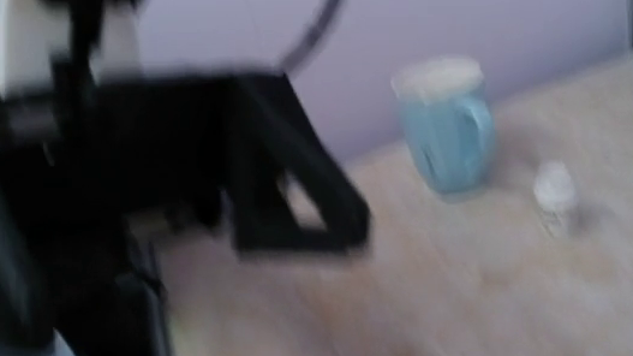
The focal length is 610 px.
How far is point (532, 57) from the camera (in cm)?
78.3
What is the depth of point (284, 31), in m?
0.661
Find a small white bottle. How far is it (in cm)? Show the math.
Location: (555, 185)
Edges: (538, 204), (577, 194)
Span in pixels = sqrt((577 - 538)**2 + (204 - 194)**2) = 40 px
Actual span ~ 3.2 cm
Distance = focal length * actual span / span in pixels = 610 * 3.2 / 40 = 48.8 cm
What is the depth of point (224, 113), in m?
0.209
